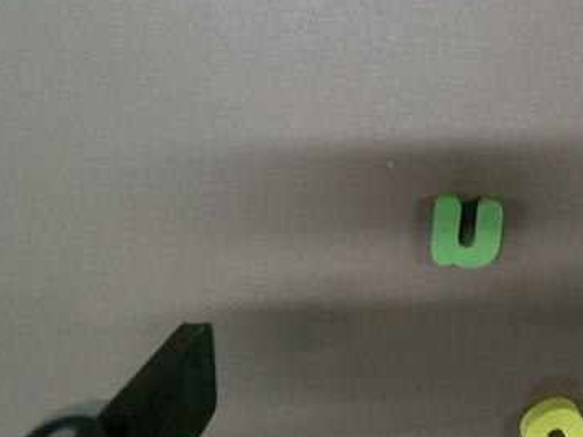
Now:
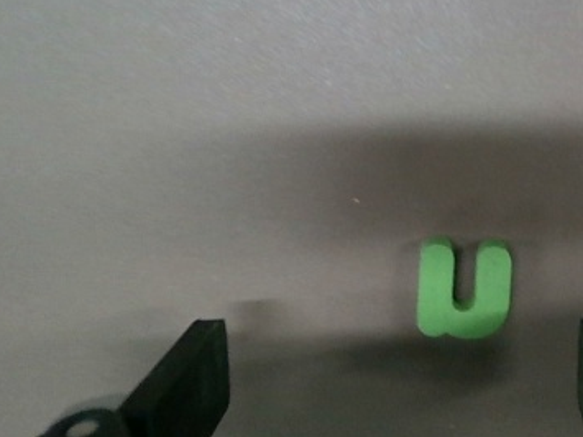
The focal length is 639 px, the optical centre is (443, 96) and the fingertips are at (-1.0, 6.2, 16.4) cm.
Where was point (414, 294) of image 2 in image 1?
[429, 235]
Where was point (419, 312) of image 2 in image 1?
[433, 248]
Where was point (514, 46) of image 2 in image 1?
[512, 54]
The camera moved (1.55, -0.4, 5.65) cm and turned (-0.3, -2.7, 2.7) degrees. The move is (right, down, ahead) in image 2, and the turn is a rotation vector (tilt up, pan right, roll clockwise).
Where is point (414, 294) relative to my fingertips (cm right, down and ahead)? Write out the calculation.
Same point in image 1: (429, 235)
Lens distortion: small
With the camera's turn undone = (429, 235) rotated by (0.3, 2.7, -2.7) degrees = (466, 231)
Disparity in y = 231 − 294 = -63 px
Pixels from centre = 231 − 96 = 135 px
Depth = (focal length × move down − pixels from centre × move ahead) / disparity = (639 × (-0.4) − 135 × 5.65) / (-63) = (-255.6 − 762.75) / (-63) = -1018.35 / (-63) = 16.2 cm
Right of the camera = (x − centre x) × depth / focal length = (414 − 443) × 16.2 / 639 = -0.7 cm
Down from the camera = (y − centre y) × depth / focal length = (294 − 96) × 16.2 / 639 = 5.0 cm
From the fingertips = (right, down, depth) − fingertips = (-0.7, 5.0, 16.2) − (-1.0, 6.2, 16.4) = (0.3, -1.2, -0.2) cm
Between the fingers? maybe
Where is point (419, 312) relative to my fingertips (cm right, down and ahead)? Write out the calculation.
Same point in image 1: (433, 248)
Lens distortion: small
With the camera's turn undone = (433, 248) rotated by (0.3, 2.7, -2.7) degrees = (470, 244)
Disparity in y = 244 − 312 = -68 px
Pixels from centre = 244 − 96 = 148 px
Depth = (focal length × move down − pixels from centre × move ahead) / disparity = (639 × (-0.4) − 148 × 5.65) / (-68) = (-255.6 − 836.2) / (-68) = -1091.8 / (-68) = 16.1 cm
Right of the camera = (x − centre x) × depth / focal length = (419 − 443) × 16.1 / 639 = -0.6 cm
Down from the camera = (y − centre y) × depth / focal length = (312 − 96) × 16.1 / 639 = 5.4 cm
From the fingertips = (right, down, depth) − fingertips = (-0.6, 5.4, 16.1) − (-1.0, 6.2, 16.4) = (0.4, -0.8, -0.3) cm
Between the fingers? yes
